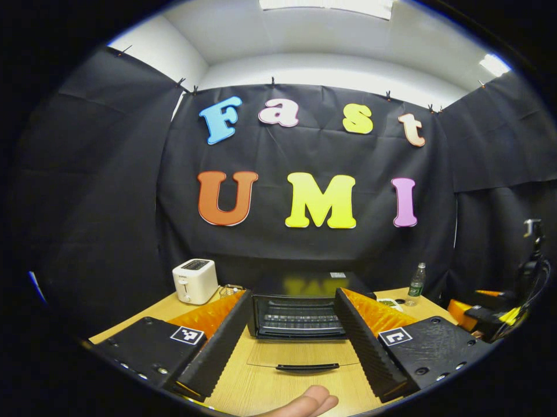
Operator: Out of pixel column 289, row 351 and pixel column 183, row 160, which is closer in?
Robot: Pixel column 289, row 351
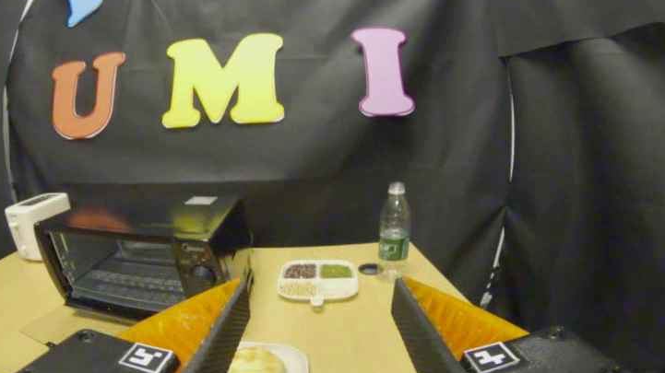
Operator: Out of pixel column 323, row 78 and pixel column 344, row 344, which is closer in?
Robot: Pixel column 344, row 344
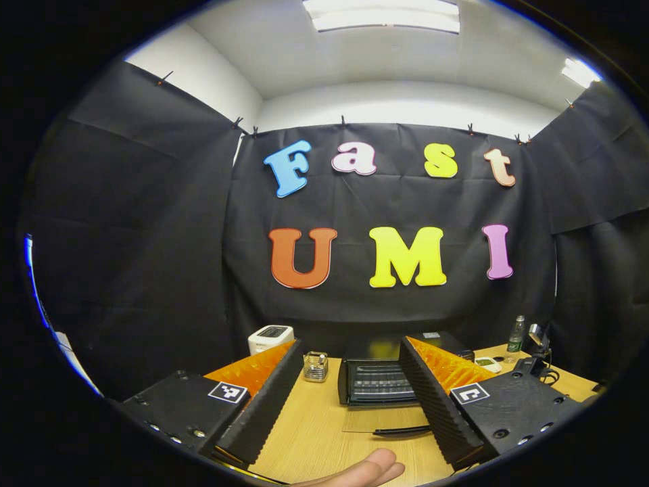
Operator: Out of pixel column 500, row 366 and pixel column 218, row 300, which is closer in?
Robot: Pixel column 500, row 366
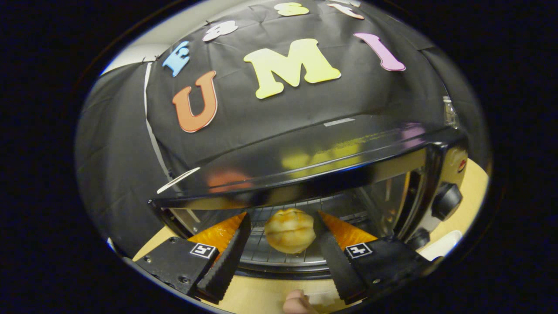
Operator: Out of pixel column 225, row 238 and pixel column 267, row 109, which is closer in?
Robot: Pixel column 225, row 238
